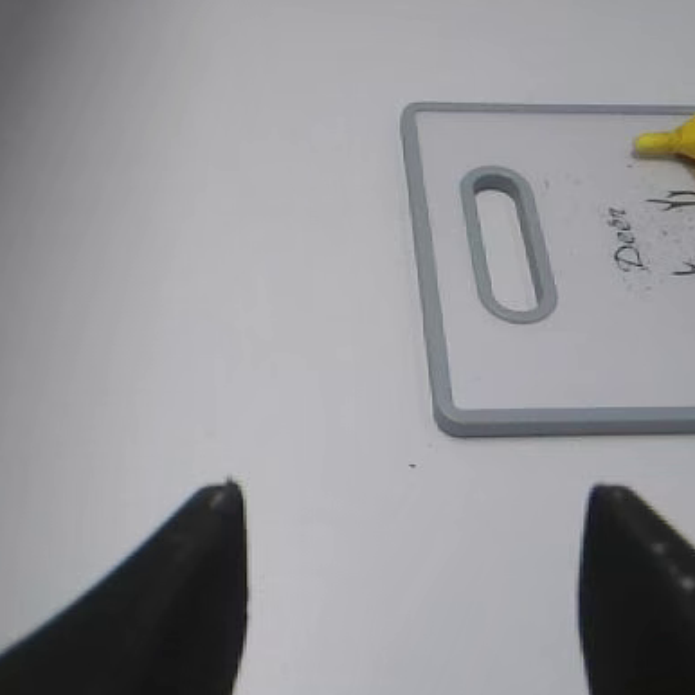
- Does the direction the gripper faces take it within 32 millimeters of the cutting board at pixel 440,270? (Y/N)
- N
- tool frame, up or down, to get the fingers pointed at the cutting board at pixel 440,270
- down
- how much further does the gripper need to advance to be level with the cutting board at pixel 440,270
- approximately 325 millimeters
